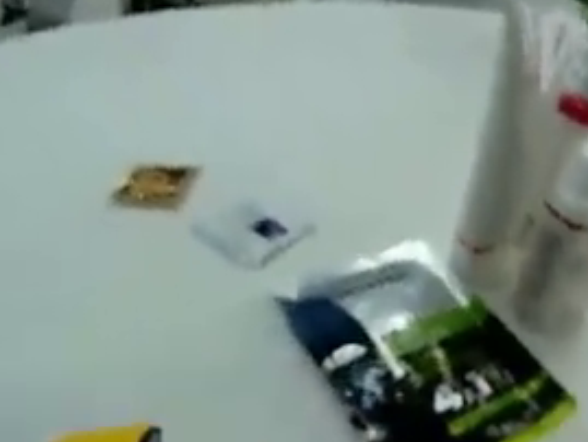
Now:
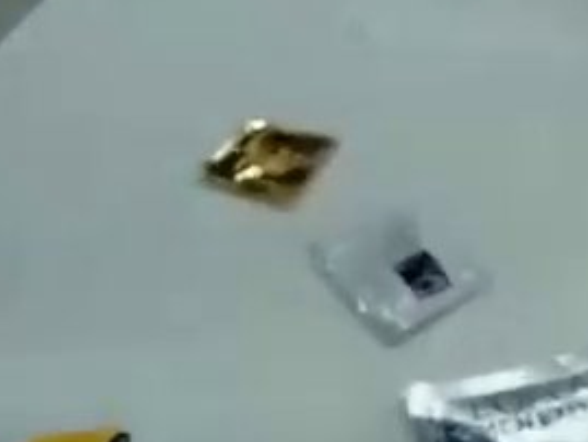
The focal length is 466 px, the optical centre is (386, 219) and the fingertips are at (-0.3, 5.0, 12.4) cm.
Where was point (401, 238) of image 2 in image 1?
[251, 212]
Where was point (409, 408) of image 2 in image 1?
[273, 298]
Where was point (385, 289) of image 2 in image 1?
[246, 240]
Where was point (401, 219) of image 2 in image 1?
[250, 202]
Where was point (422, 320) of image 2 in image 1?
[274, 252]
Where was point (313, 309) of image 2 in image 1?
[202, 259]
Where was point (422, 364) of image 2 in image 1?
[278, 275]
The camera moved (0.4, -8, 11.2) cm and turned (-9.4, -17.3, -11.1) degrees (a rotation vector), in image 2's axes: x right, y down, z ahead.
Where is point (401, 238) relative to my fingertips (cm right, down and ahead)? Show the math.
In image 1: (251, 212)
Lens distortion: small
With the camera's turn undone = (251, 212) rotated by (9.4, 17.3, 11.1) degrees = (405, 124)
Parallax in y = 124 − 238 = -114 px
Pixels from centre = 124 − 219 = -95 px
Depth = (focal length × move down − pixels from centre × move ahead) ÷ parallax = (466 × (-8) − (-95) × 11.2) ÷ (-114) = (-3728 − (-1064)) ÷ (-114) = -2664 ÷ (-114) = 23.4 cm
Right of the camera = (x − centre x) × depth ÷ focal length = (401 − 386) × 23.4 ÷ 466 = 0.8 cm
Down from the camera = (y − centre y) × depth ÷ focal length = (238 − 219) × 23.4 ÷ 466 = 1.0 cm
From the fingertips = (right, down, depth) − fingertips = (0.8, 1.0, 23.4) − (-0.3, 5.0, 12.4) = (1.1, -4.0, 11.0) cm
Would closing now pinch that exact spot? no
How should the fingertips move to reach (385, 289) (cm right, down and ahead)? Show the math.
In image 1: (246, 240)
Lens distortion: small
With the camera's turn undone = (246, 240) rotated by (9.4, 17.3, 11.1) degrees = (396, 151)
Parallax in y = 151 − 289 = -138 px
Pixels from centre = 151 − 219 = -68 px
Depth = (focal length × move down − pixels from centre × move ahead) ÷ parallax = (466 × (-8) − (-68) × 11.2) ÷ (-138) = (-3728 − (-761.6)) ÷ (-138) = -2966.4 ÷ (-138) = 21.5 cm
Right of the camera = (x − centre x) × depth ÷ focal length = (385 − 386) × 21.5 ÷ 466 = 0.0 cm
Down from the camera = (y − centre y) × depth ÷ focal length = (289 − 219) × 21.5 ÷ 466 = 3.2 cm
From the fingertips = (right, down, depth) − fingertips = (0.0, 3.2, 21.5) − (-0.3, 5.0, 12.4) = (0.3, -1.8, 9.1) cm
Would closing now pinch that exact spot? no
